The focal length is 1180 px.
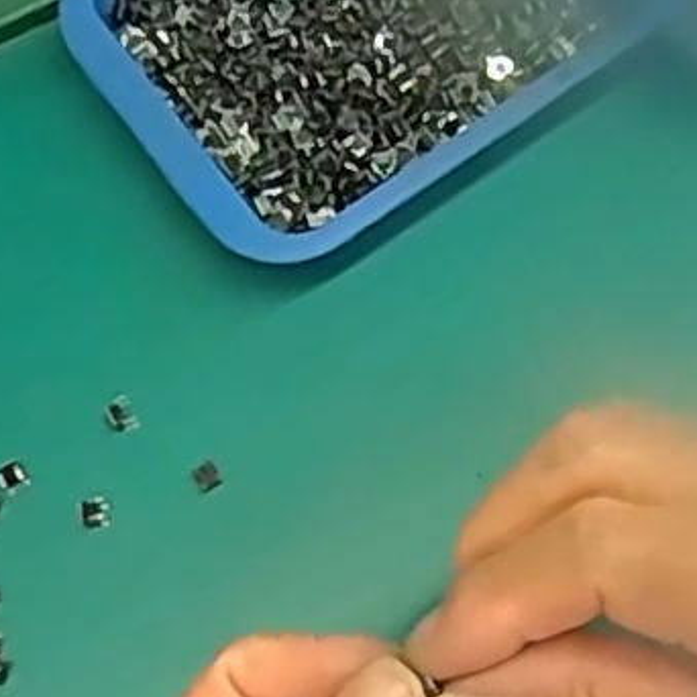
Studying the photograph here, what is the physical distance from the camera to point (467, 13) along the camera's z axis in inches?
13.37

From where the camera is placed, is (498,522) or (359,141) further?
(359,141)

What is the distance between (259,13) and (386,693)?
8.16 inches

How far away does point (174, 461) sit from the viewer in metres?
0.325

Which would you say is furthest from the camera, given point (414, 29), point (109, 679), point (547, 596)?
point (414, 29)

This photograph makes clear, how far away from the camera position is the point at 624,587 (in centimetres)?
19.2

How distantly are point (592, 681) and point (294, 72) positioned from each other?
19.5cm

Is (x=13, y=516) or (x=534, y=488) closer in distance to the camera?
(x=534, y=488)

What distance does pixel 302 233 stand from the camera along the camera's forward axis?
0.321 meters

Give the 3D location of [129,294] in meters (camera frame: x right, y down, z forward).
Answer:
(-0.062, -0.015, 0.339)

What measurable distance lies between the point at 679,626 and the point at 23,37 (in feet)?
0.900

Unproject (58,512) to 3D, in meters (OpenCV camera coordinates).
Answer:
(-0.075, 0.043, 0.313)

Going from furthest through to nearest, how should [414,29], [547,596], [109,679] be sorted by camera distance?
[414,29], [109,679], [547,596]

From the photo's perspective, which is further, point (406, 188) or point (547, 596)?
point (406, 188)

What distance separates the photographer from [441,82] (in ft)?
1.089

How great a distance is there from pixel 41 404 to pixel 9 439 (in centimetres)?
1.2

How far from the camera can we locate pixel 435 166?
0.329 metres

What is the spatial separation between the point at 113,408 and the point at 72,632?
5.9cm

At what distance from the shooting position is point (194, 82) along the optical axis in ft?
1.107

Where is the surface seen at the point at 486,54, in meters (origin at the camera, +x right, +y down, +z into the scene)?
(0.039, -0.084, 0.337)

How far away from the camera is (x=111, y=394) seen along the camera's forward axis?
32.5 cm

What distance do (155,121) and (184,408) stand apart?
0.264ft

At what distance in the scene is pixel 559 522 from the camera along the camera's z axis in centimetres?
19.7
